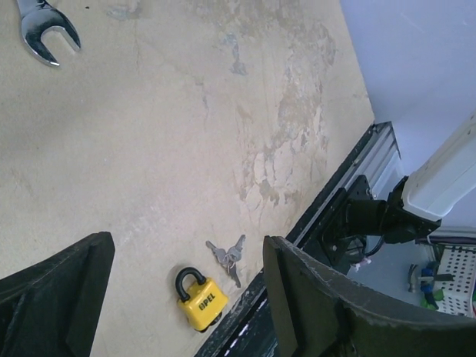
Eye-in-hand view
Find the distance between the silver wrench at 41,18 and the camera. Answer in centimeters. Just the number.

28.0

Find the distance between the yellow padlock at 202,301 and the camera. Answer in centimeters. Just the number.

35.6

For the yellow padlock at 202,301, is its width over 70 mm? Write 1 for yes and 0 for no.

0

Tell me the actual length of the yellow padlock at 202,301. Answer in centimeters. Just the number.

6.8

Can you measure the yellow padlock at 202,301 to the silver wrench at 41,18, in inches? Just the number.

12.2

